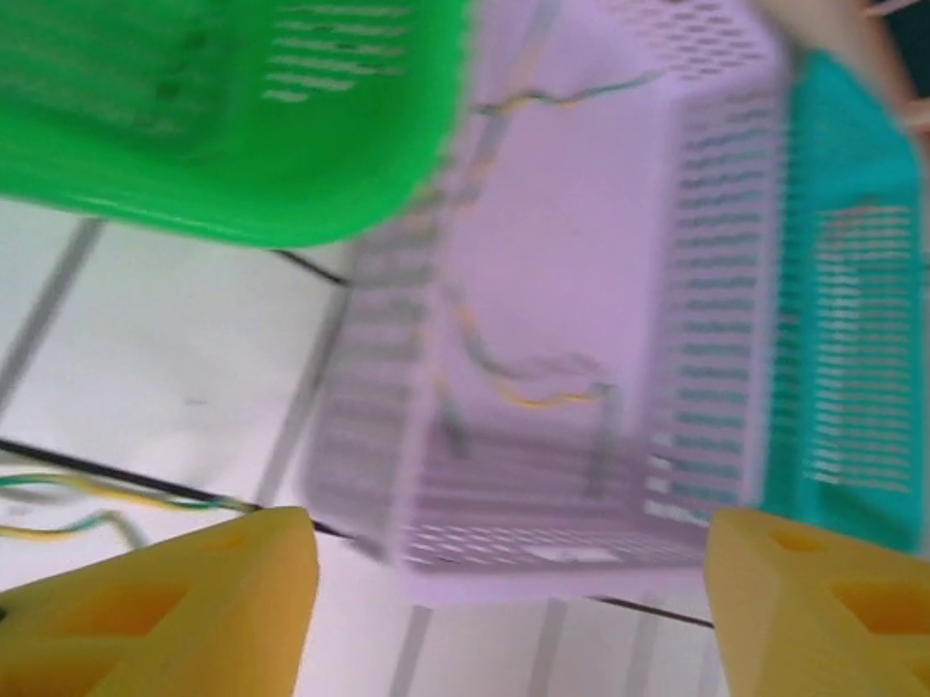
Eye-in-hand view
Input: wrist cam: the green basket seen at [218, 63] above or below the jaws' center line, how far
1. 39mm up
2. 39mm down
Output: 1. 39mm up
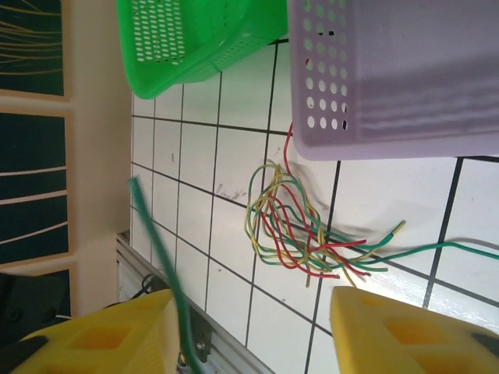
Input: wrist cam: the lilac perforated plastic basket seen at [395, 77] above or below the jaws' center line, how far
1. 43mm down
2. 43mm up
Output: 2. 43mm up
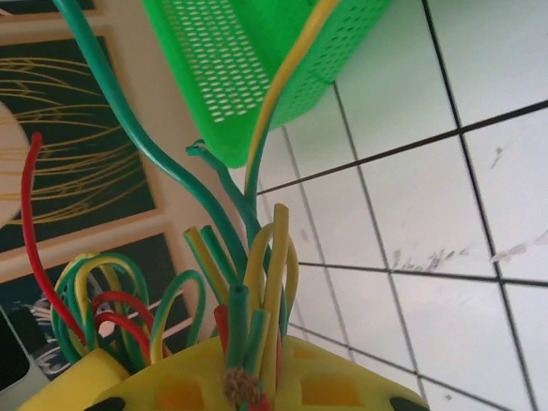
Input: wrist cam: the green basket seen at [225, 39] above or below the jaws' center line, how far
1. 69mm down
2. 69mm up
Output: 2. 69mm up
